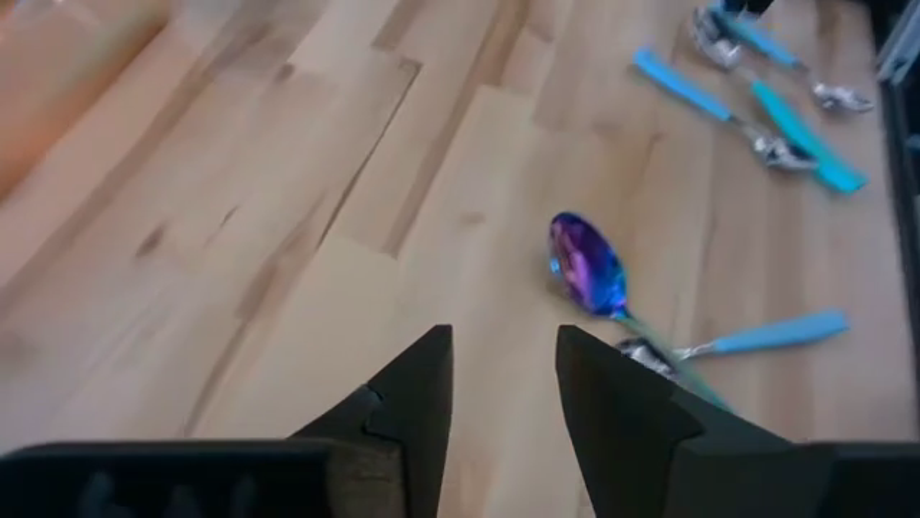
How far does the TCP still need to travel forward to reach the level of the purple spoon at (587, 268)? 0.15 metres
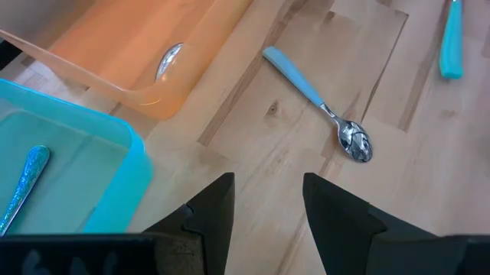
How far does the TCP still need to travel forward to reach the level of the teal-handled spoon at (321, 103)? 0.15 metres
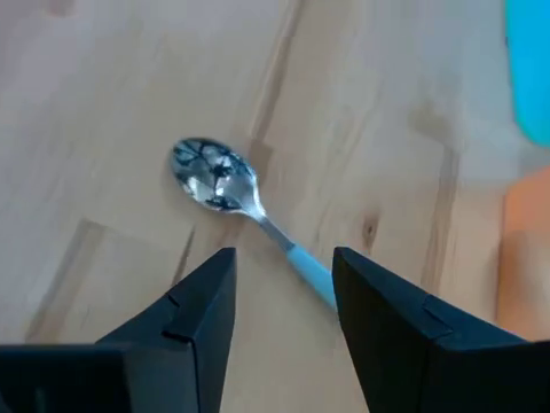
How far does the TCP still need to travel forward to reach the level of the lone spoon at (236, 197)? 0.06 metres
